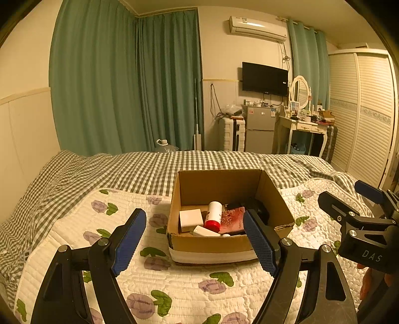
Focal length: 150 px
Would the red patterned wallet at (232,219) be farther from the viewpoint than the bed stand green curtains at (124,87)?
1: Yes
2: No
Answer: 2: No
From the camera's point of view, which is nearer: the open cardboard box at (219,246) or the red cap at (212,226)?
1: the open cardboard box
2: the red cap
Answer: 1: the open cardboard box
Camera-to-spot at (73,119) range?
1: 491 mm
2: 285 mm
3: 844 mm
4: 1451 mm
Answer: 3: 844 mm
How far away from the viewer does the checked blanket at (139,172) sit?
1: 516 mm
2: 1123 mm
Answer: 1: 516 mm
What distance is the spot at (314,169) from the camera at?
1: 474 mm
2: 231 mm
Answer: 1: 474 mm
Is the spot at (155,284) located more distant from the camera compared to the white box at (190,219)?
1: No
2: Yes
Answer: 1: No
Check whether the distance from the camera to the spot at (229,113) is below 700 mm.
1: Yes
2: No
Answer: 2: No
